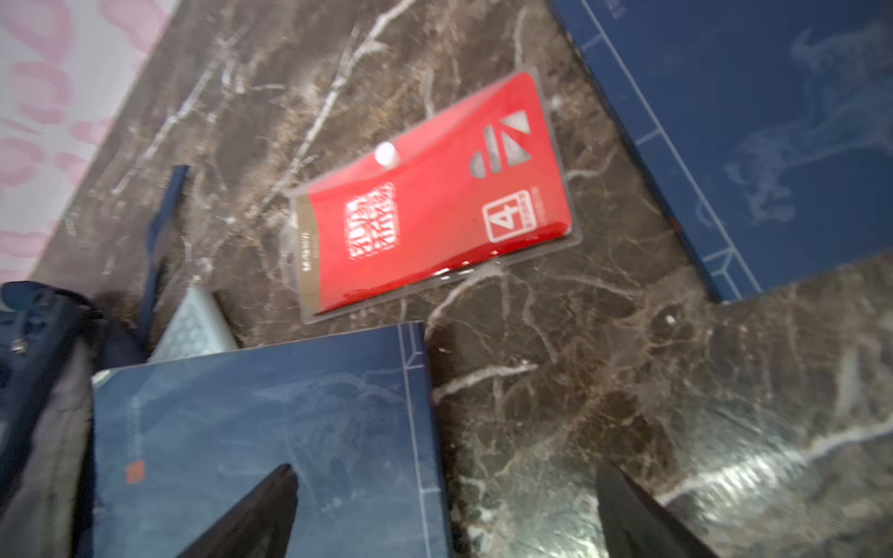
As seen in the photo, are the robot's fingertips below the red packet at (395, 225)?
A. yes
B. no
A
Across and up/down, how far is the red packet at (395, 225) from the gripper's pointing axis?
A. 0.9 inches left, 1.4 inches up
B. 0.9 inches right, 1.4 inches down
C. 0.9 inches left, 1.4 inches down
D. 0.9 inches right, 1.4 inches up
A
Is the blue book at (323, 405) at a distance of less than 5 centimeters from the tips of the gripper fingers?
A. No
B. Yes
A
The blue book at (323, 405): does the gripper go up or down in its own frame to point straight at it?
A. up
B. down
B
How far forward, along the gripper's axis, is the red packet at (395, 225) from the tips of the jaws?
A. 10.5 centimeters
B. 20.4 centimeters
A
